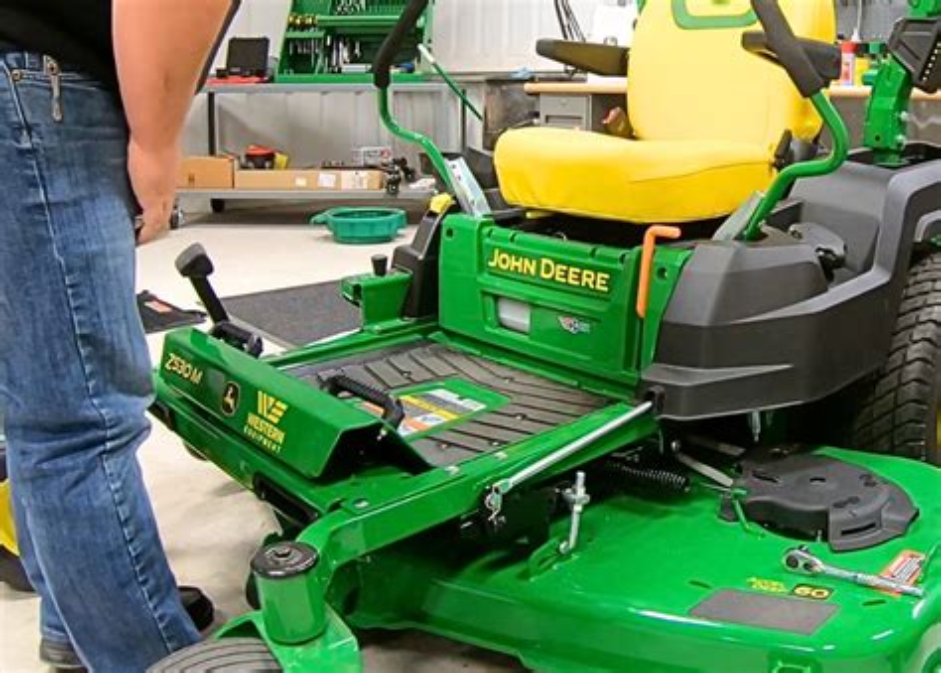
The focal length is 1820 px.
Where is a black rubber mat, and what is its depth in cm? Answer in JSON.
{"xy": [477, 370], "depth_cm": 334.5}
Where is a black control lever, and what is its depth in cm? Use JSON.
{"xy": [211, 300], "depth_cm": 336.0}
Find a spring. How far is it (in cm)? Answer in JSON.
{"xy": [650, 477], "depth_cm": 304.5}
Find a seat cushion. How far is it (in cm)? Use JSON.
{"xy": [628, 175], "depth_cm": 312.9}
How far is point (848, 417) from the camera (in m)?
3.27
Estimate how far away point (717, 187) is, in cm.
319.5
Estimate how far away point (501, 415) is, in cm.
309.9
